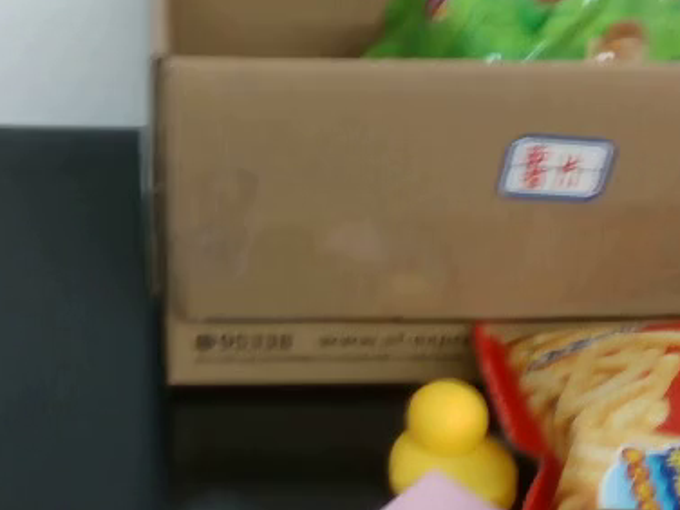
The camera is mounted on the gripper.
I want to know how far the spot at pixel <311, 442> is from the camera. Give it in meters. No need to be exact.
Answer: ~0.44 m.
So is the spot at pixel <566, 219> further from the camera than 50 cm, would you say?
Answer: No.
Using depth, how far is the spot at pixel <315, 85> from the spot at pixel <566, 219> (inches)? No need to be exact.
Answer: ~4 in.
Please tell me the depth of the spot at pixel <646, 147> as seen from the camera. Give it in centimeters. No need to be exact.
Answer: ~40 cm.
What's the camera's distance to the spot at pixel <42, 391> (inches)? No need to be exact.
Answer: ~18 in.
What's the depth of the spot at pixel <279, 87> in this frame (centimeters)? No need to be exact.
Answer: ~37 cm.
